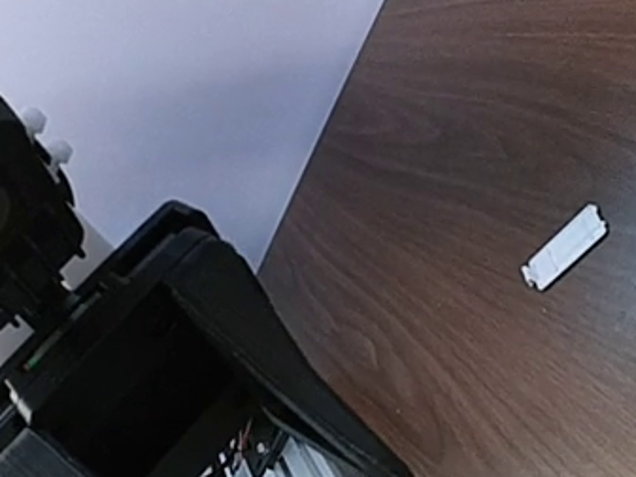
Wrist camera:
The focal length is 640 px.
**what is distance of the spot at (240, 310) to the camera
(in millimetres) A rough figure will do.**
155

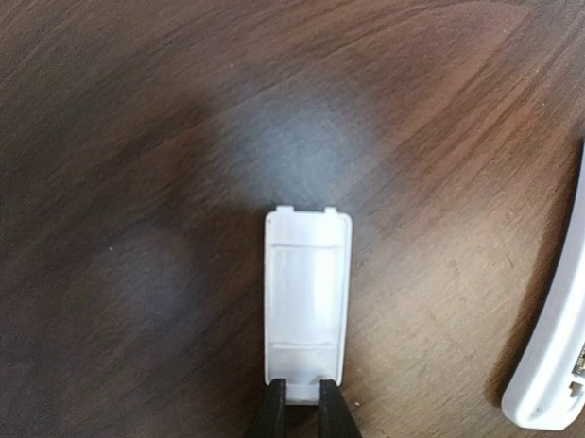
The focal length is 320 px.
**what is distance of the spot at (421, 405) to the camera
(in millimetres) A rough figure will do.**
97

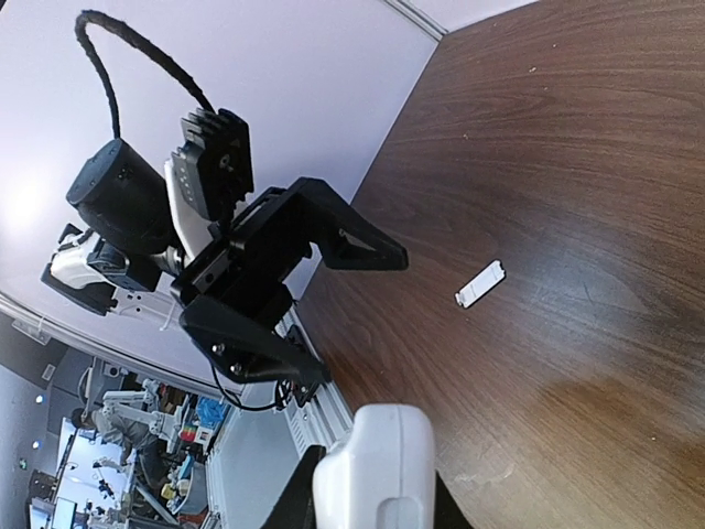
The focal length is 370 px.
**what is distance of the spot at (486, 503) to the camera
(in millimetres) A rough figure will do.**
257

